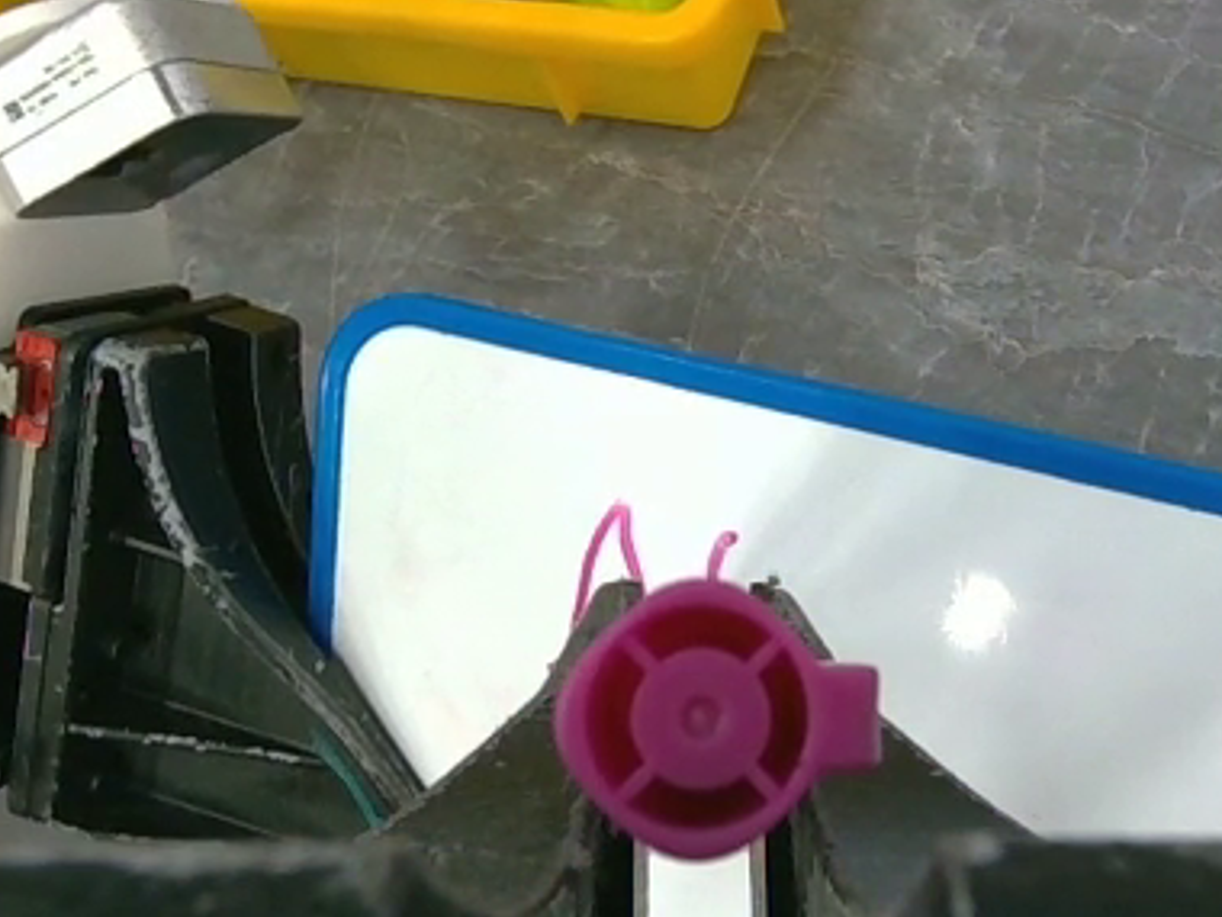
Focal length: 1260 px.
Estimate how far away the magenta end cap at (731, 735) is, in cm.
7.7
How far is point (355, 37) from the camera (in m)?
0.420
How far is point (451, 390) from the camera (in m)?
0.230
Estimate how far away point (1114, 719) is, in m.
0.197
